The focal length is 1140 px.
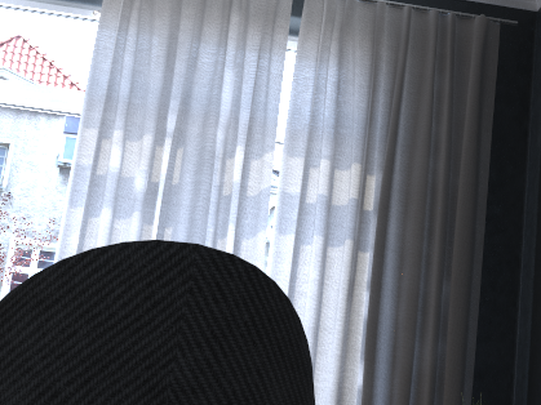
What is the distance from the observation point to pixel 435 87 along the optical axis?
5.22 meters

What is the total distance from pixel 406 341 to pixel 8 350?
11.9ft

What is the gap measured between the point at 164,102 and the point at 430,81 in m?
1.20

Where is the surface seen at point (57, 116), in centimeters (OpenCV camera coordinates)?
(-99, -40, 544)

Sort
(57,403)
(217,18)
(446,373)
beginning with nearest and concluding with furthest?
(57,403)
(446,373)
(217,18)

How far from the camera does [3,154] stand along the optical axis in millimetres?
5378

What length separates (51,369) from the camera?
138cm

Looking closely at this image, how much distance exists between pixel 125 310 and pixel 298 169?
146 inches

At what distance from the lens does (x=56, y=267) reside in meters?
1.40

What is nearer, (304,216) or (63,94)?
(304,216)

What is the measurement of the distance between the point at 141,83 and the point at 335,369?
1504mm

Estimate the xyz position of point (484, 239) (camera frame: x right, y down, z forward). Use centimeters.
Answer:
(99, 17, 525)

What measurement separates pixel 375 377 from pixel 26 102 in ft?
6.77

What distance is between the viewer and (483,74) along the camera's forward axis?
207 inches

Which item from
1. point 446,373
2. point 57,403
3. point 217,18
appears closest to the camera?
point 57,403

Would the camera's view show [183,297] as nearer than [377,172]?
Yes

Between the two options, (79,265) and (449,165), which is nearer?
(79,265)

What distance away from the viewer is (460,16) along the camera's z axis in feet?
17.4

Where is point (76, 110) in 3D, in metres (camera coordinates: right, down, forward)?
(-0.90, -0.43, 5.43)

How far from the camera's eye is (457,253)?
5.00 metres

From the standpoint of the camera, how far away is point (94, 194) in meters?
4.92

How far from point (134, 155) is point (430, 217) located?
52.1 inches

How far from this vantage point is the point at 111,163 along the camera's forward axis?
501 centimetres
